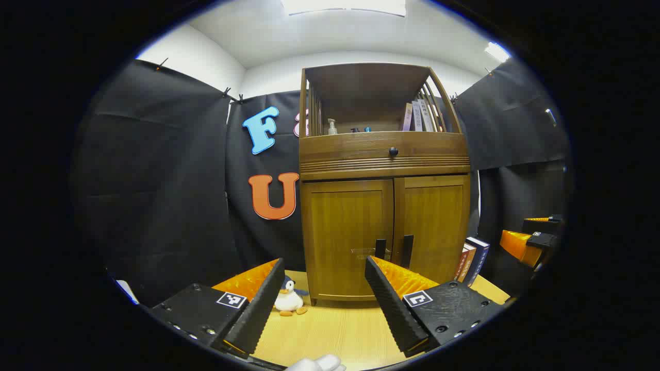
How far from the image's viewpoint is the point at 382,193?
0.434 m

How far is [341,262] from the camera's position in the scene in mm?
461

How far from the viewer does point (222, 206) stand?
77.8 cm

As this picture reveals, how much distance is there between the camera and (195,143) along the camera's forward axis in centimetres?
62.5

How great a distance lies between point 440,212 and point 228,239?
3.295 feet

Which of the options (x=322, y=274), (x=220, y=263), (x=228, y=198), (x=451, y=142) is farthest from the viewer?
(x=228, y=198)

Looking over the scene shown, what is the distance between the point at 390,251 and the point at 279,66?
1756mm

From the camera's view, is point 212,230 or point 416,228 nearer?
point 416,228

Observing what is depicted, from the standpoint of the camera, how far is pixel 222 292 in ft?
0.216

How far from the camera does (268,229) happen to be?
892mm

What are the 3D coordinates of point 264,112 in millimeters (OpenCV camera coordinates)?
(-416, -553, 919)

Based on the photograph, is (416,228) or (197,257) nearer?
(416,228)

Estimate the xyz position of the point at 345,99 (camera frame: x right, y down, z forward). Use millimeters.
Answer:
(92, -531, 765)

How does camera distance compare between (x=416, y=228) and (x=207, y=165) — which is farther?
(x=207, y=165)

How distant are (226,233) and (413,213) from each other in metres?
0.911

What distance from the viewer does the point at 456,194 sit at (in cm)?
39.1

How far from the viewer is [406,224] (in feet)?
1.383

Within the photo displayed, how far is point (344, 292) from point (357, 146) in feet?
1.794

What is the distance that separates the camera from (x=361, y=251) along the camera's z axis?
448mm

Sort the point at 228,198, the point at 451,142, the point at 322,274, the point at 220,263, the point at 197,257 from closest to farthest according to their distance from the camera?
the point at 451,142
the point at 322,274
the point at 197,257
the point at 220,263
the point at 228,198

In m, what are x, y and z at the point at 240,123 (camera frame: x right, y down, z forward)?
(-0.580, -0.481, 0.910)

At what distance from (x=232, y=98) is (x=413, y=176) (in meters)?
1.212

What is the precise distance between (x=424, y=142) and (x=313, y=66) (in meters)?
0.538
